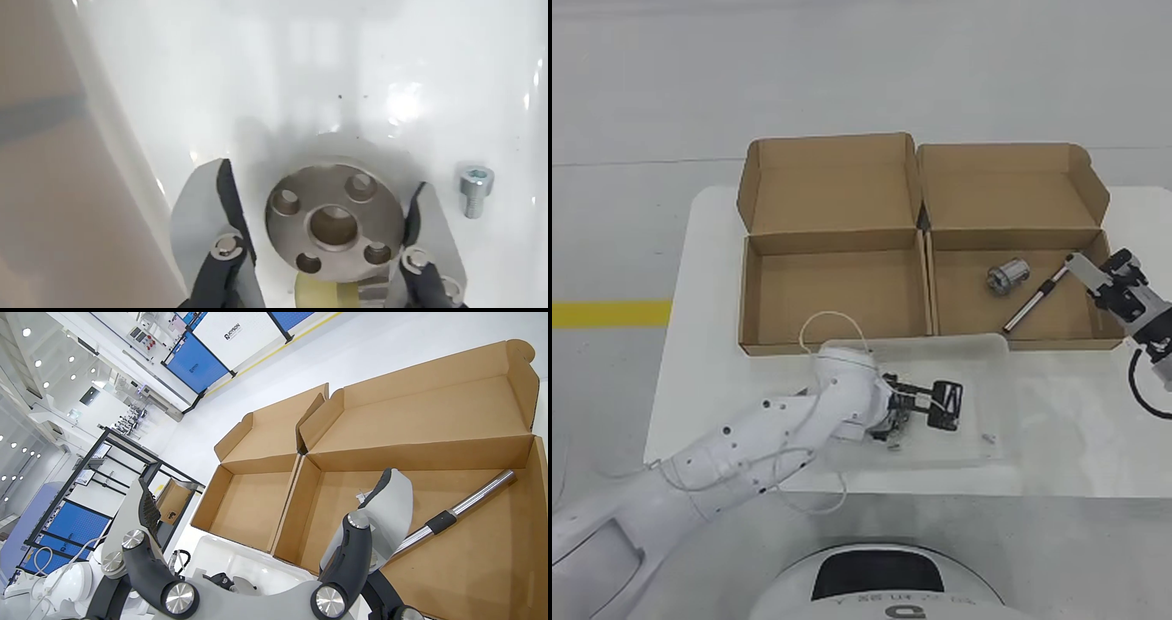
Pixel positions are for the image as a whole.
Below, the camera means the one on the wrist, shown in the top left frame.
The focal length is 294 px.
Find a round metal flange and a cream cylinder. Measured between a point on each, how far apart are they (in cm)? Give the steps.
Round metal flange: at (332, 226), depth ~ 12.4 cm
Cream cylinder: at (326, 300), depth ~ 14.0 cm
Gap across the image ~ 3.8 cm
Depth gap = 14.0 - 12.4 = 1.6 cm
Distance = sqrt(gap across the image**2 + depth gap**2) = sqrt(3.8**2 + 1.6**2) = 4.1 cm
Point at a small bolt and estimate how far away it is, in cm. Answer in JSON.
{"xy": [474, 187], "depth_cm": 11.4}
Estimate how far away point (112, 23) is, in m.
0.117
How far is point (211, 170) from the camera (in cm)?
11.6
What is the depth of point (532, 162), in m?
0.108
